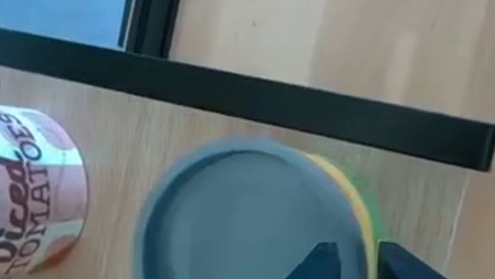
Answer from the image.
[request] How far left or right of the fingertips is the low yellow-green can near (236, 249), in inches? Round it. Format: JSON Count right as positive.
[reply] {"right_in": -1}
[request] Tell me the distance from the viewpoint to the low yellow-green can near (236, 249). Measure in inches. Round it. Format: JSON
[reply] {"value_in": 5}
